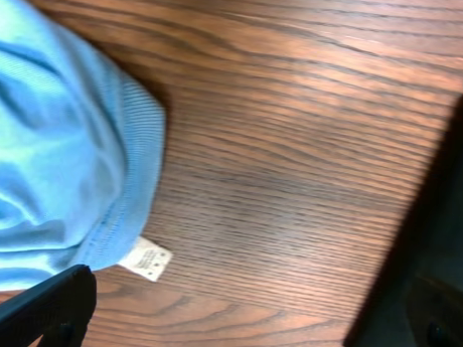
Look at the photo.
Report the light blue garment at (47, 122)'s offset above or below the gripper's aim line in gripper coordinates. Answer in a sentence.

In the end effector's frame, the vertical correction needed to align with the light blue garment at (47, 122) is 2.4 cm up.

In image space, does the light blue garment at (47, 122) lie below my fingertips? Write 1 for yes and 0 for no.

0.

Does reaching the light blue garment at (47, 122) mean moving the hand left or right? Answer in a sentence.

With the gripper as reference, the light blue garment at (47, 122) sits to the left.

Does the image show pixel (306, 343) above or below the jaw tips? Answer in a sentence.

In the image, pixel (306, 343) is below the jaw tips.

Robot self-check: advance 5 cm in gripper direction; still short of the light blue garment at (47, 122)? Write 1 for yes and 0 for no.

1

